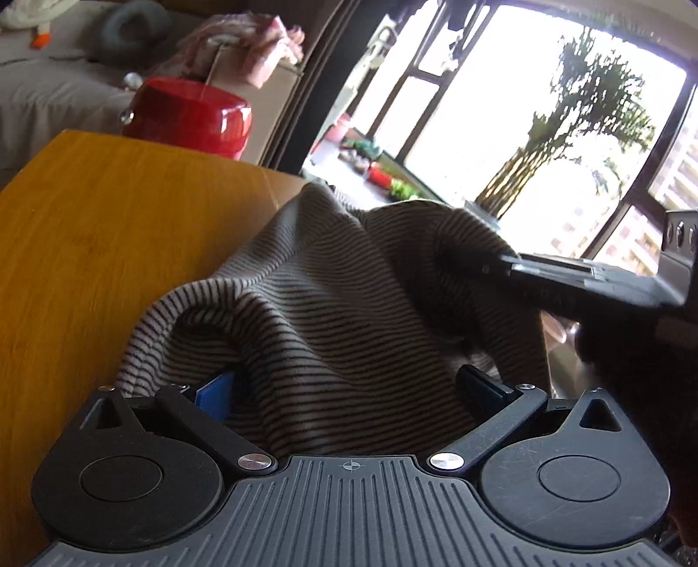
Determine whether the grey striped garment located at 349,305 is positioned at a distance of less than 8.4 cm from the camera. no
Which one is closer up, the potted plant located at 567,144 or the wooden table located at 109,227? The wooden table, I think.
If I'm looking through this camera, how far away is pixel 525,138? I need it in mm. 1704 mm.
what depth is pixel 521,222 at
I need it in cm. The camera is 200.9 cm from pixel 521,222.
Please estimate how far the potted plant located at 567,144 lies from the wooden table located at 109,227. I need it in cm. 217.0 cm
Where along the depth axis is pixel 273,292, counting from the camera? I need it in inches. That's 6.3 in.
